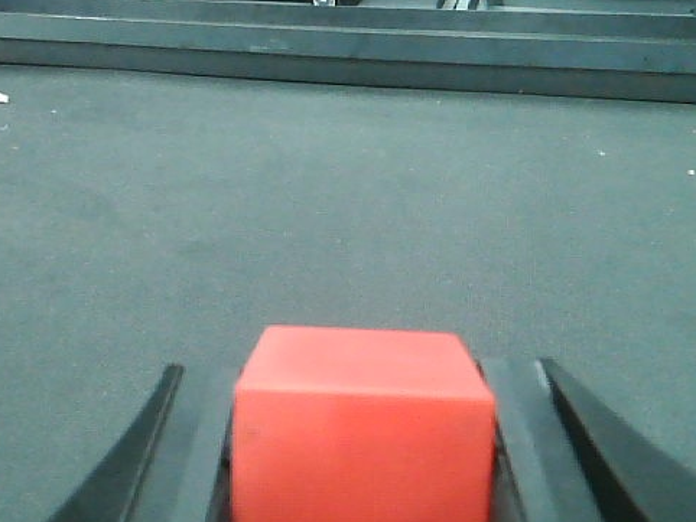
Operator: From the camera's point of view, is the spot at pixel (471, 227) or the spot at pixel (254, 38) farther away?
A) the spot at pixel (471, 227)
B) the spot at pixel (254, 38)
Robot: B)
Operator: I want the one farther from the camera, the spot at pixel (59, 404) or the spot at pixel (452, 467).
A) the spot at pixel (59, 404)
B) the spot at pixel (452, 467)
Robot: A)
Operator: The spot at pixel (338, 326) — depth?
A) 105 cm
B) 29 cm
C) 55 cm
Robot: C)
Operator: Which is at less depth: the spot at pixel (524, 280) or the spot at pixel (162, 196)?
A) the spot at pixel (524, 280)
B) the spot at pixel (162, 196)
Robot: A)
